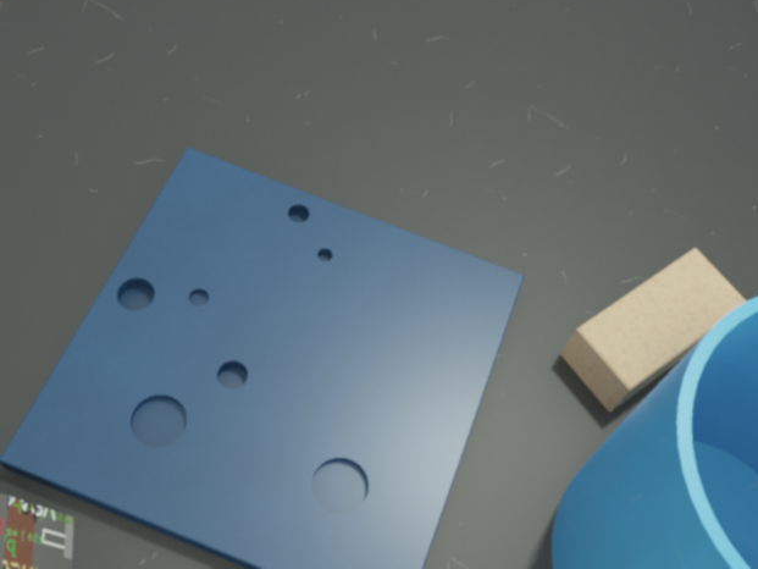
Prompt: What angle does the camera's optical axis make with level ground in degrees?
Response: 62 degrees

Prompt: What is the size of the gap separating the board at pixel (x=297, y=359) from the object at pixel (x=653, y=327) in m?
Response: 0.027 m

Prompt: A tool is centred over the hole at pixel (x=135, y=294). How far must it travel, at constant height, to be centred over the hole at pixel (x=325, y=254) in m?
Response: 0.083 m

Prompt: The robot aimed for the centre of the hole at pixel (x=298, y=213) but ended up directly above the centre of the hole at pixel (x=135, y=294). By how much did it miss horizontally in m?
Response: 0.080 m

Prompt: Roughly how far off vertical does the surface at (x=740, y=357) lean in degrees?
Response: 0 degrees

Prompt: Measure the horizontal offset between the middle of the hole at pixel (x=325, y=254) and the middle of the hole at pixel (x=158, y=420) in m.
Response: 0.102 m

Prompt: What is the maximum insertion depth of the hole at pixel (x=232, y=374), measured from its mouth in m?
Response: 0.007 m

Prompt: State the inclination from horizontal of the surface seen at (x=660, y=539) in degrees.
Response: 90 degrees

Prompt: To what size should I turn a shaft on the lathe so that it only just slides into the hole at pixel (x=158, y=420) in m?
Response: 0.022 m

